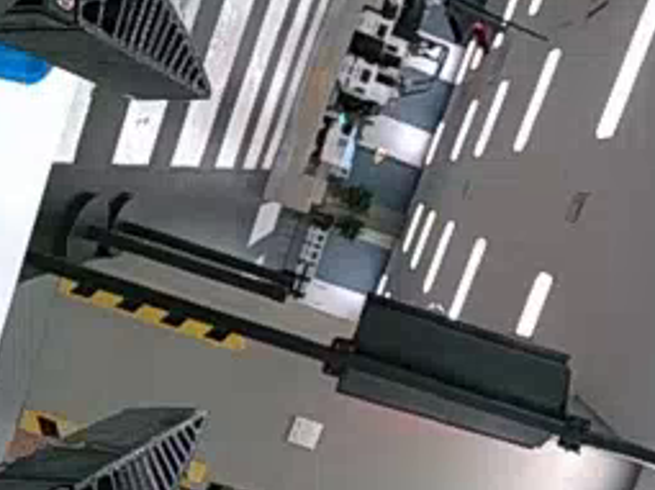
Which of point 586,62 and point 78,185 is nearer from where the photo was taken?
point 78,185

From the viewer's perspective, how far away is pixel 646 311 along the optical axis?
9.083ft

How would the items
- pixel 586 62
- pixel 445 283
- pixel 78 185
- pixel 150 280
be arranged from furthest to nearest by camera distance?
pixel 445 283
pixel 586 62
pixel 150 280
pixel 78 185

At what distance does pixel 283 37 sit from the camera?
4.737 meters

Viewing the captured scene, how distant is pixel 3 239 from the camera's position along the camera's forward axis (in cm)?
52.6

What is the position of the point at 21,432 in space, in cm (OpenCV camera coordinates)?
(-129.1, 80.5, 255.3)

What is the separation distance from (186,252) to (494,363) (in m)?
1.660

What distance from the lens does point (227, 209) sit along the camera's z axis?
16.465 ft

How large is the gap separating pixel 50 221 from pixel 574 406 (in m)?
2.718

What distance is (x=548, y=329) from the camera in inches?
154.05

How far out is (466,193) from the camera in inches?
323.13

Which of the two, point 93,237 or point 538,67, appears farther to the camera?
point 538,67

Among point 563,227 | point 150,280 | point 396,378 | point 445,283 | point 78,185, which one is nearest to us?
point 396,378

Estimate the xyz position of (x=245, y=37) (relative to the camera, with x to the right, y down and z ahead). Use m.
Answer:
(-0.511, -1.334, 3.681)

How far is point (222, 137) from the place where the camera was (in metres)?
4.025

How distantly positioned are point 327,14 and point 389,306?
548.7 cm

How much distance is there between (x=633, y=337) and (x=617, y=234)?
2.747 feet

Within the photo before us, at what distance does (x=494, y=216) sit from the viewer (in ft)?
21.323

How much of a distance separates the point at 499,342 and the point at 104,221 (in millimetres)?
1791

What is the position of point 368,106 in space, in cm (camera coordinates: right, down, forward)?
(75.1, -245.5, 986.9)

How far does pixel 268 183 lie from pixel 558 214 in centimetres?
341.2

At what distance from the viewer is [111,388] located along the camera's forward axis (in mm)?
2448

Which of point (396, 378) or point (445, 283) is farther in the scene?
point (445, 283)
